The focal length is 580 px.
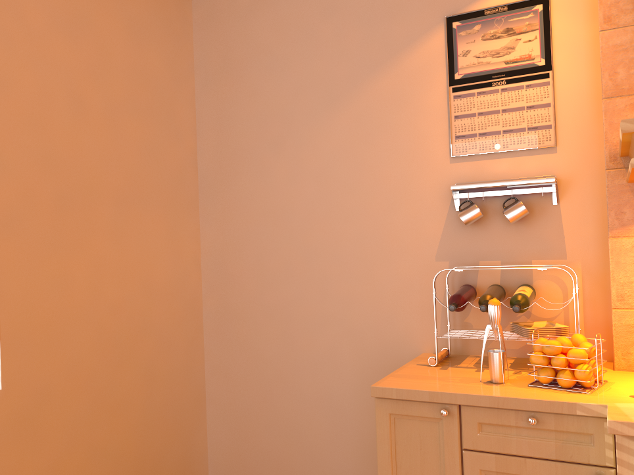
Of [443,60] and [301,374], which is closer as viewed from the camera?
[443,60]

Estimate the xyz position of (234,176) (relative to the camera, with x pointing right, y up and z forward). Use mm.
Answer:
(-424, 314, 3001)

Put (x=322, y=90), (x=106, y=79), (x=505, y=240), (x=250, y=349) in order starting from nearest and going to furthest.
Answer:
1. (x=505, y=240)
2. (x=106, y=79)
3. (x=322, y=90)
4. (x=250, y=349)

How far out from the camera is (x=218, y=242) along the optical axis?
10.0 feet

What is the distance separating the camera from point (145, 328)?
2721 mm

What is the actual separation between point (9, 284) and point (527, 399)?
5.97 feet

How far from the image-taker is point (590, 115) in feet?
7.36

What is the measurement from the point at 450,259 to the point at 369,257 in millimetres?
372

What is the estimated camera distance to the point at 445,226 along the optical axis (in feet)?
8.21

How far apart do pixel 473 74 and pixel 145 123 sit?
4.98 ft

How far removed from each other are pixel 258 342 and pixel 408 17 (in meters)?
1.70

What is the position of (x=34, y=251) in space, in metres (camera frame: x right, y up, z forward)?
(-1.07, -0.05, 2.22)

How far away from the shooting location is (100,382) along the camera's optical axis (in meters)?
2.47

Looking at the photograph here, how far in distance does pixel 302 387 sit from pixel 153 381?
706 millimetres

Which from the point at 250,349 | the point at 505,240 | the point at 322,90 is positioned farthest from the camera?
the point at 250,349

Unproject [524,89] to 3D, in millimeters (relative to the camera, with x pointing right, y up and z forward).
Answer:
(839, 601, 2349)

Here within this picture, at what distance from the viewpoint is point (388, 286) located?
8.61 ft

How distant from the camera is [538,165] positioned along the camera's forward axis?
2.33 meters

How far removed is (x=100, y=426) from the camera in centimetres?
246

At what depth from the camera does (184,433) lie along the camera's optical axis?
115 inches

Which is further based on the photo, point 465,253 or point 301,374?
point 301,374

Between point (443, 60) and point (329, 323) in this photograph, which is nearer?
point (443, 60)

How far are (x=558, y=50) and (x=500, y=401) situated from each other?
139cm
